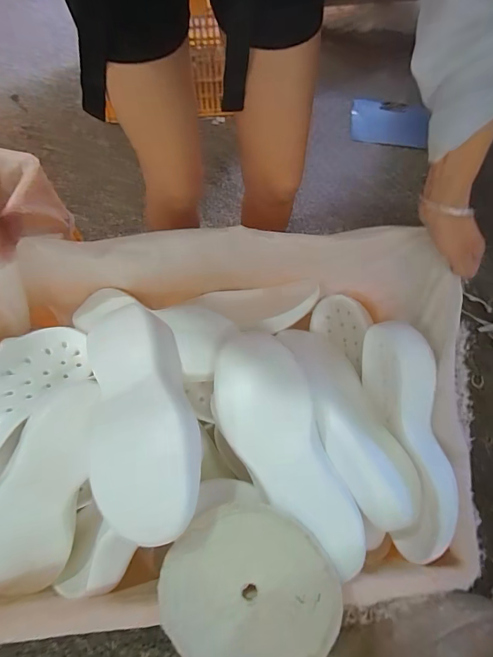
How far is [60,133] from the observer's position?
53.01 inches

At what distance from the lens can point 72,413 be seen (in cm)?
49.6

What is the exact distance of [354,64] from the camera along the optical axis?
1.57 m

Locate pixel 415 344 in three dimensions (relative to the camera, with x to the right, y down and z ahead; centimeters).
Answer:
(21.5, 2.2, 45.8)

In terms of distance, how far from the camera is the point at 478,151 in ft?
1.17

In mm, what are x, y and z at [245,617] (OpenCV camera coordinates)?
(-1, 311, 378)

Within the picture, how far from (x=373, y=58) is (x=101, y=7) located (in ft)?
4.94

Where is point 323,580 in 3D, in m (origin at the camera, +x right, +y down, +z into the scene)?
(0.081, 0.263, 0.367)

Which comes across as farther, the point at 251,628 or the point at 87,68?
the point at 87,68

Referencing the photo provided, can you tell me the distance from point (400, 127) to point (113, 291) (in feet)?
4.27

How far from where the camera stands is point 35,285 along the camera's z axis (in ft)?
1.77

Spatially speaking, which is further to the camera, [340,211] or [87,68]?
[340,211]

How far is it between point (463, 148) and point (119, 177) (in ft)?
3.62

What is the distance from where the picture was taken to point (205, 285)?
555 mm

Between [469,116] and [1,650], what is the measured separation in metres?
1.12

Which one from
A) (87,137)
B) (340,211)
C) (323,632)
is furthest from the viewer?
(87,137)

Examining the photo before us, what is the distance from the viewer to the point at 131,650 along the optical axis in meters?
0.68

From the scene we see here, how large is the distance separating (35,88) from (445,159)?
1606 millimetres

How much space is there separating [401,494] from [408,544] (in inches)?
3.64

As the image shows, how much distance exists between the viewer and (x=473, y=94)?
32.7 cm

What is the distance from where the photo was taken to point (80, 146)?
4.228 ft

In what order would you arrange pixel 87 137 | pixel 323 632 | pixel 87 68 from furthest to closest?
pixel 87 137 > pixel 87 68 > pixel 323 632

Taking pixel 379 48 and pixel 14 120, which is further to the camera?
pixel 379 48
